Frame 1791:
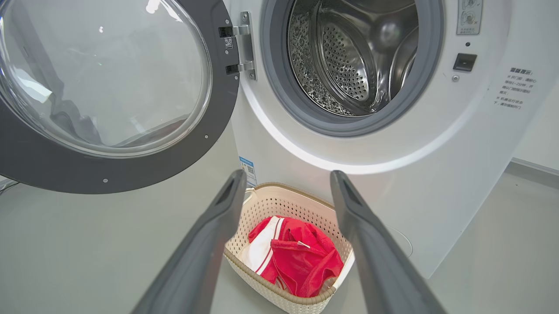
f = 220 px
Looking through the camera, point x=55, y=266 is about 52.5 centimeters away.
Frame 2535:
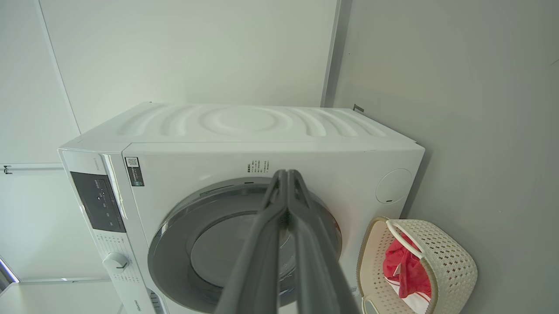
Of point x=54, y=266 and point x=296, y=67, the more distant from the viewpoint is point x=54, y=266.
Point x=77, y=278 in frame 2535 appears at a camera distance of 102.1 centimeters.
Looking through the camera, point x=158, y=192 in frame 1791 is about 76.0 centimeters away.
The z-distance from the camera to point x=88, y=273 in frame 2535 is 104.5 centimeters.
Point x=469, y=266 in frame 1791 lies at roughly 49.5 centimeters from the camera.
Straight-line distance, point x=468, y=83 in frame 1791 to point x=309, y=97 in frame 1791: 31.4 centimeters.
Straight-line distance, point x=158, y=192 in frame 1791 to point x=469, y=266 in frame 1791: 93.6 centimeters.
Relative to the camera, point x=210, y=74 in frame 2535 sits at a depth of 75.3 centimeters.
